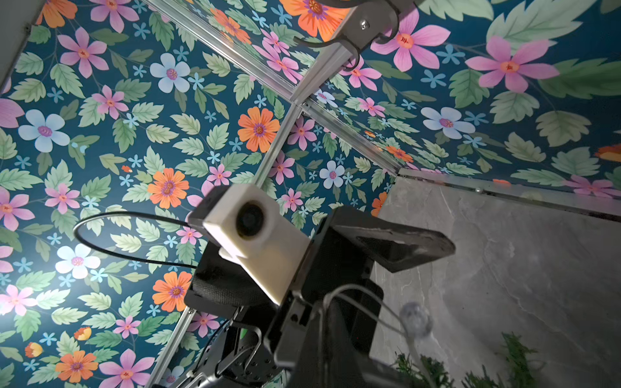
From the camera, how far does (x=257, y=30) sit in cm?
40.3

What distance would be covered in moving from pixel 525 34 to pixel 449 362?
440mm

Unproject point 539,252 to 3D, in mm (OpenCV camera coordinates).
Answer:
(336, 91, 334)

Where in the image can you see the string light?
[415, 319]

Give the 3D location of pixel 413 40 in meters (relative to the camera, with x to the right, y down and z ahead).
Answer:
(0.104, -0.156, 0.246)

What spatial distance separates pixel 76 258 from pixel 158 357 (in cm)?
35.7

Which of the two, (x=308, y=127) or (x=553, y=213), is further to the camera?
(x=308, y=127)

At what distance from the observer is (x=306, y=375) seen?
60 mm

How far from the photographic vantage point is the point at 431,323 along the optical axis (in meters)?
0.419

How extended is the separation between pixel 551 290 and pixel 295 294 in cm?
38.5

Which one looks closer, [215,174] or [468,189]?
[468,189]

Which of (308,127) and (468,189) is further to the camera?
(308,127)

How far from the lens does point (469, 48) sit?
0.712 ft

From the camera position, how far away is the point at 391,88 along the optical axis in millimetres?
354

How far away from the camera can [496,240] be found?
39.1 centimetres

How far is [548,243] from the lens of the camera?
33.0cm

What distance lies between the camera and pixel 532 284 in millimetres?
324

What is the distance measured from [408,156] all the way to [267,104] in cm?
41.6
